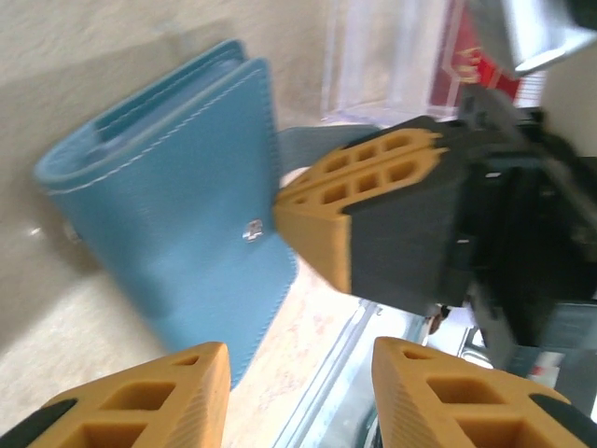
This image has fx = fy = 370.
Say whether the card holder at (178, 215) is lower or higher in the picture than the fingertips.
higher
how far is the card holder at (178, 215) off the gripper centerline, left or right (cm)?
left by 3.3 cm
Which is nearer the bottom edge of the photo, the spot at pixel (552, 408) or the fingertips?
the spot at pixel (552, 408)
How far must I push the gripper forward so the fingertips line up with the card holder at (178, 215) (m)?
approx. 0.020 m
